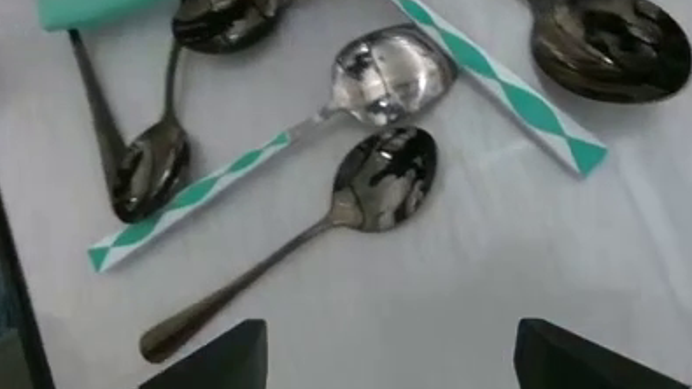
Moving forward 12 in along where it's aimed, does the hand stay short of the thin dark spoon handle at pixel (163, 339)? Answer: No
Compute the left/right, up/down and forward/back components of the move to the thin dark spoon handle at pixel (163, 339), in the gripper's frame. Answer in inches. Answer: Left 3.7 in, down 3.4 in, forward 5.8 in
